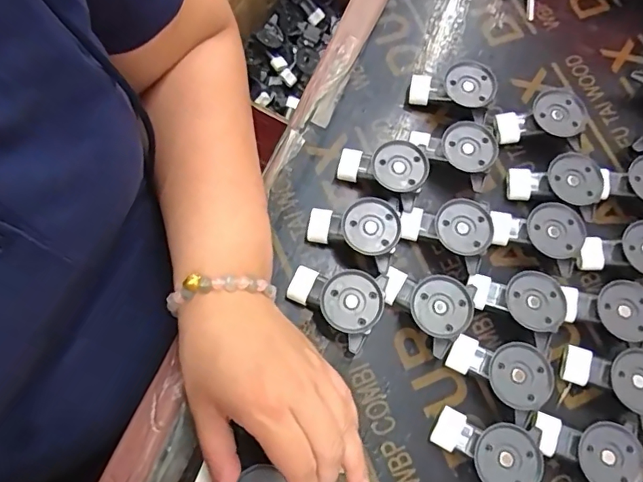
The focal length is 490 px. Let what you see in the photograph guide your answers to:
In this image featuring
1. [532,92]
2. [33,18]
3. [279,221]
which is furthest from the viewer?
[532,92]

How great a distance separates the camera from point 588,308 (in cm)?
36.6

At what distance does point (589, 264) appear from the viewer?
38.2 centimetres

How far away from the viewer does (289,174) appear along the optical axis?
393mm

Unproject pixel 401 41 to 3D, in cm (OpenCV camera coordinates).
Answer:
(7.2, -17.8, 43.9)

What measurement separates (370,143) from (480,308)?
0.514ft

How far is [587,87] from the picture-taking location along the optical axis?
0.44m

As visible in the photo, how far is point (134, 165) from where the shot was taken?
290mm

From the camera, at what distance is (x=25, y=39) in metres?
0.21

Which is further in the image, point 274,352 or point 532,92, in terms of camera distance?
point 532,92

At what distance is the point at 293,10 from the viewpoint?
2.533 ft

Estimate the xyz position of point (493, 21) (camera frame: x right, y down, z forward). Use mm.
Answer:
(159, -203, 454)

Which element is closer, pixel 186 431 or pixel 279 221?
pixel 186 431

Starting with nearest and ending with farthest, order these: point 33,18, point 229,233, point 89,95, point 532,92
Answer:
1. point 33,18
2. point 89,95
3. point 229,233
4. point 532,92

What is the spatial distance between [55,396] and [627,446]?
0.38 metres

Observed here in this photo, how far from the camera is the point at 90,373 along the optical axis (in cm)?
34.0

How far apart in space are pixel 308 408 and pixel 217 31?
0.931 feet

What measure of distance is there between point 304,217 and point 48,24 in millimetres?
212

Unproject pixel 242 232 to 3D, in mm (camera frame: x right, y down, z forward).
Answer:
(-53, -6, 330)

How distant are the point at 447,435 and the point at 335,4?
70.2 centimetres

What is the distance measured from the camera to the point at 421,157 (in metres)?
0.38

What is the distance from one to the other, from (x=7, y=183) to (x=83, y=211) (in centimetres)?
4.6

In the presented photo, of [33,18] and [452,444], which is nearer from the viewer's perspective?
[33,18]
